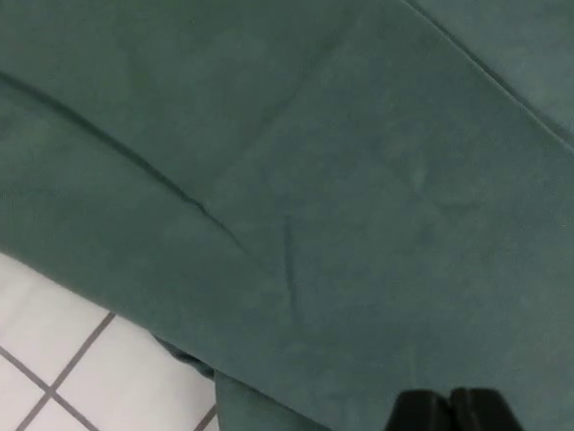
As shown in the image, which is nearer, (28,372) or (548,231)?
(548,231)

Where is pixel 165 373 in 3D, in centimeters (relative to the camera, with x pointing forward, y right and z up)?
(32.0, -4.1, -5.5)

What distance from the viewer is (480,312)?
0.29 m

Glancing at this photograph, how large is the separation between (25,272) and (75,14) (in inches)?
3.69

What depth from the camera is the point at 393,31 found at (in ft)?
1.00

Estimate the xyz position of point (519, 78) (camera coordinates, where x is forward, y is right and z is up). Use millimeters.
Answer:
(295, 78, 47)

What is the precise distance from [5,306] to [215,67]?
0.371ft

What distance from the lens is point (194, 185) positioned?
1.045 feet

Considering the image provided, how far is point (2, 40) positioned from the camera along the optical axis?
0.34 m

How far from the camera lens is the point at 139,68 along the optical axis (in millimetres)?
328

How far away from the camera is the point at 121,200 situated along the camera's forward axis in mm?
325

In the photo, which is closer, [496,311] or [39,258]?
[496,311]

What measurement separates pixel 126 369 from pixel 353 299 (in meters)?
0.09

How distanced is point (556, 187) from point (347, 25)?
9.1 centimetres

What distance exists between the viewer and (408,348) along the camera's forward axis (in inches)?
11.66

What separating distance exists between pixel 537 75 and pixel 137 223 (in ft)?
0.48

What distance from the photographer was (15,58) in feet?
1.11

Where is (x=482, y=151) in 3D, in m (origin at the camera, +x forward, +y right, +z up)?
(0.297, 0.066, 0.022)

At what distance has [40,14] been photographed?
339mm

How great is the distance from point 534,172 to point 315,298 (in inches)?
3.36
